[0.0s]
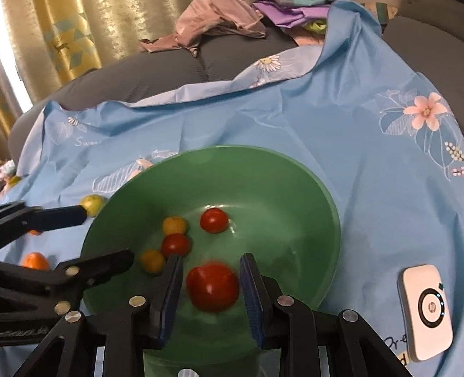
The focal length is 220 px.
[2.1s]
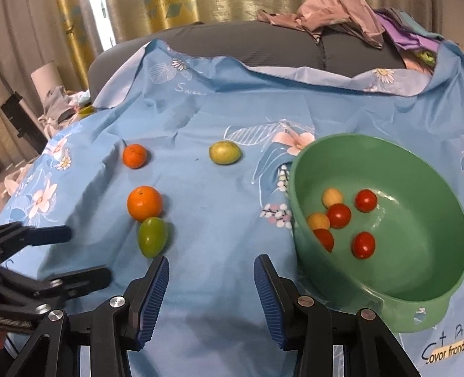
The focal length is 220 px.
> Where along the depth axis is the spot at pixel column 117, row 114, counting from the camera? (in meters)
0.505
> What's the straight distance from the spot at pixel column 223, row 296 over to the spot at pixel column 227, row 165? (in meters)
0.203
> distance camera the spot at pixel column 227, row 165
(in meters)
0.328
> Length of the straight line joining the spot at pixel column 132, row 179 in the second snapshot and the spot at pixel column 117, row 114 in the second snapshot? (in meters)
0.293
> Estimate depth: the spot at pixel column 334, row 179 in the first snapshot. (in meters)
0.283
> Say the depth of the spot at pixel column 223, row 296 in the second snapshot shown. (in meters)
0.168
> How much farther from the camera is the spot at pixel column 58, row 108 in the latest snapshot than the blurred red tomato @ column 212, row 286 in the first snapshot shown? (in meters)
0.474
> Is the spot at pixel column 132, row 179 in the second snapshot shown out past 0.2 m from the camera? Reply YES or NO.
YES.
